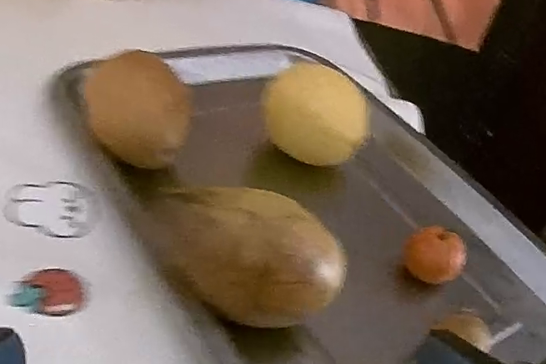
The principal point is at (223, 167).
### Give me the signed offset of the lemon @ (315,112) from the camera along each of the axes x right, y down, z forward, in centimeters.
5.0, -3.8, 32.6

